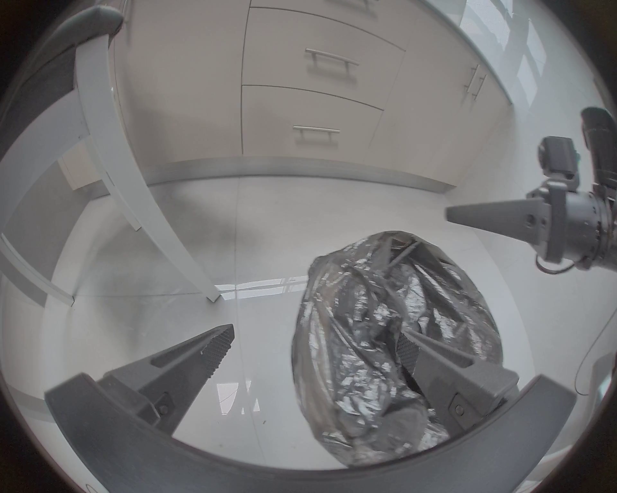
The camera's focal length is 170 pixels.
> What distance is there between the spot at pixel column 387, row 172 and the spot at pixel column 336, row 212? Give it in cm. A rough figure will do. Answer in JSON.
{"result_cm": 43}
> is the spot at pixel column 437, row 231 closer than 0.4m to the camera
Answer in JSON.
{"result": false}
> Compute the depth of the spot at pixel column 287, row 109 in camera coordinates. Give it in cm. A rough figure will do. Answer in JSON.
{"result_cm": 40}
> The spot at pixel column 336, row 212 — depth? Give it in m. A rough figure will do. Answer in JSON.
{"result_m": 0.57}
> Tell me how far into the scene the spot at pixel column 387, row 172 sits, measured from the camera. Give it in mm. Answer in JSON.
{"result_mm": 746}
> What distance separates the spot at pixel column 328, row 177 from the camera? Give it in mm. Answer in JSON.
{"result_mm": 711}
